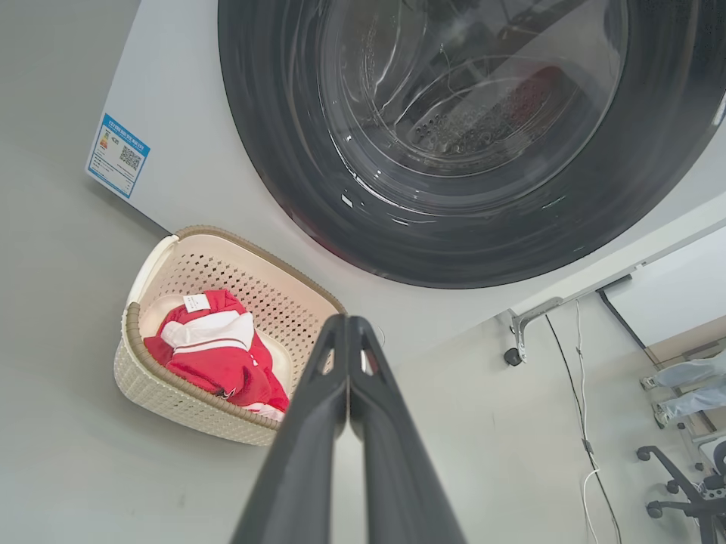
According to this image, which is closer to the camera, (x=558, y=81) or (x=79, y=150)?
(x=558, y=81)

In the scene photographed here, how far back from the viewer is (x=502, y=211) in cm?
43.5

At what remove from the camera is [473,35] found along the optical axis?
1.262ft

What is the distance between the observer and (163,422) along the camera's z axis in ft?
1.45

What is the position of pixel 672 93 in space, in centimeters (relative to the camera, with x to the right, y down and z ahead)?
(28.0, -16.2, 32.8)

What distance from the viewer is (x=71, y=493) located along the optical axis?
0.35 m

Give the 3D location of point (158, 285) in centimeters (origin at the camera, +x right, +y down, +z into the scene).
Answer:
(-24.8, 1.8, 44.7)

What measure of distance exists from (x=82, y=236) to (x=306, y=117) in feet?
1.16

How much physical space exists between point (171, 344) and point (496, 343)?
107.5cm

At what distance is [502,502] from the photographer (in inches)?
32.50

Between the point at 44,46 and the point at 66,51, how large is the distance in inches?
1.38

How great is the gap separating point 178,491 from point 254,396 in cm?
13.9

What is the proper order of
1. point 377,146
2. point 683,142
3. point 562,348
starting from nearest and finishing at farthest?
point 683,142, point 377,146, point 562,348

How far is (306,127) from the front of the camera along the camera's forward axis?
1.342 ft

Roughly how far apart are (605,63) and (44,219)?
677mm

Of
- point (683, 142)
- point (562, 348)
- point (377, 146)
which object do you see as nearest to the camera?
point (683, 142)

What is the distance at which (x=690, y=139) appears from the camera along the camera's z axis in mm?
330

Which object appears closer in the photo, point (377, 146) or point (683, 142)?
point (683, 142)

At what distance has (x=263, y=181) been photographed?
0.44 meters

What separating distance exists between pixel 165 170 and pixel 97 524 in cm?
40.9

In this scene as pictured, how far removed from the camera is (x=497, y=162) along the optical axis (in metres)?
0.45

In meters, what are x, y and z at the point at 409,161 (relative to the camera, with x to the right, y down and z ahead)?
(0.059, -0.137, 0.464)
